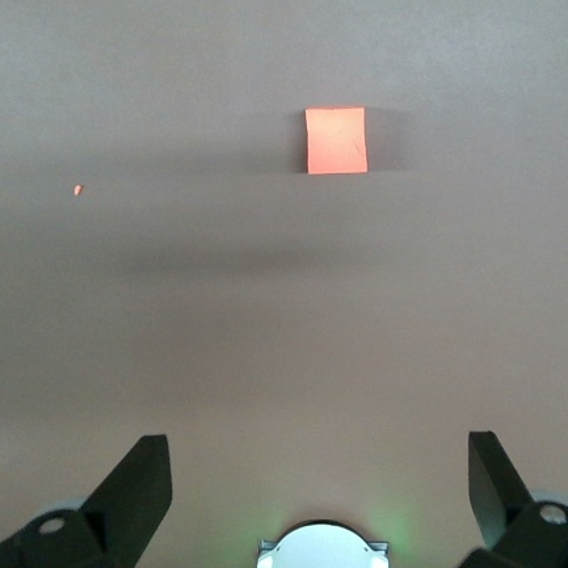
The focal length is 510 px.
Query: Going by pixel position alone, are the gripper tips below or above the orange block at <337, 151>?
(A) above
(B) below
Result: (B) below
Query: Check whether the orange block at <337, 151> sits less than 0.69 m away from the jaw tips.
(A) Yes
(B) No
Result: (A) Yes
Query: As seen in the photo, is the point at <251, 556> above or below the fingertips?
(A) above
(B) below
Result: (B) below
